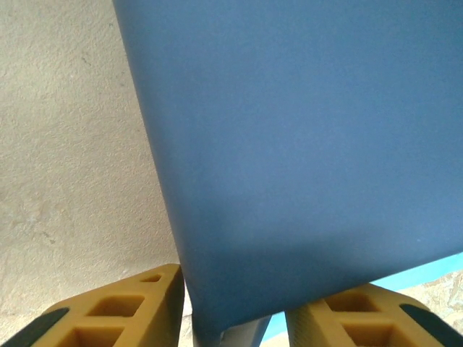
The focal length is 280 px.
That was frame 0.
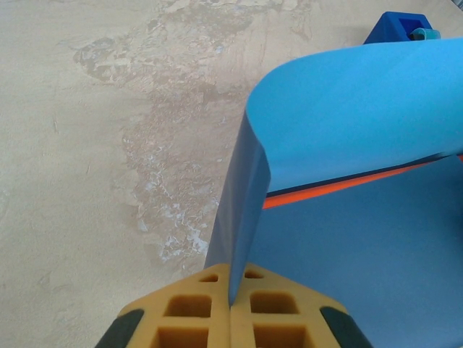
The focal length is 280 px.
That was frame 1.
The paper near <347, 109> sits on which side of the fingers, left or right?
right
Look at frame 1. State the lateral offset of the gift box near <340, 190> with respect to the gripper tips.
right 0.053 m
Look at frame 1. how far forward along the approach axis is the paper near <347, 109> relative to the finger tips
0.043 m
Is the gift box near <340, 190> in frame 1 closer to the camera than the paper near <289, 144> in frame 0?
no
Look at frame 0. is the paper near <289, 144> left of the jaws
no
